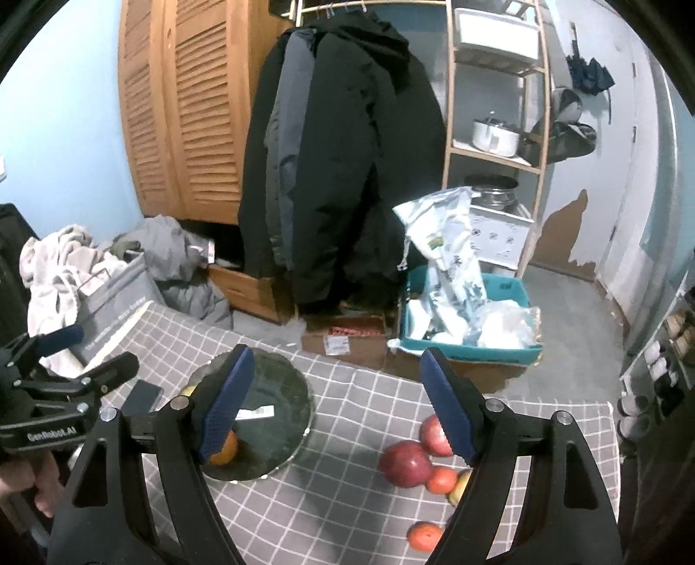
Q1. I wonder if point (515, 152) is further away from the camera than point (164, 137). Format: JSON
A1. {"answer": false}

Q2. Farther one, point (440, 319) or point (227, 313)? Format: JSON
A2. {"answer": "point (227, 313)"}

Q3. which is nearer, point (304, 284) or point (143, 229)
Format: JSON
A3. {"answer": "point (304, 284)"}

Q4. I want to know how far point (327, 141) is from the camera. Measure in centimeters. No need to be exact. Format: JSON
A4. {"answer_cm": 50}

